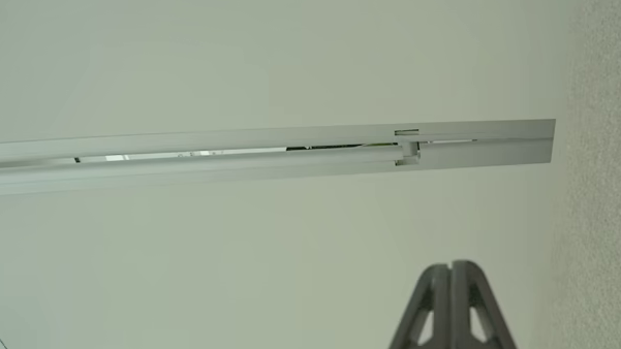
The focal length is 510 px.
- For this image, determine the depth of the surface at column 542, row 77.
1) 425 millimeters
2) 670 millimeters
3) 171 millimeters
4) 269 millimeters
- 2
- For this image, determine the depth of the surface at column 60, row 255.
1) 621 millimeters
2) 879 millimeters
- 2
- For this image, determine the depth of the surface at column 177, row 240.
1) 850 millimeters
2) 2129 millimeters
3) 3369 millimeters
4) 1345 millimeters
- 1
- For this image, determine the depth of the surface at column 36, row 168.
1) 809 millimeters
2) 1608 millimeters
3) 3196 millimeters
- 1
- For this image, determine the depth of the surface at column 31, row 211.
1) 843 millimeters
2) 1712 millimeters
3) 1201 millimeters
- 1
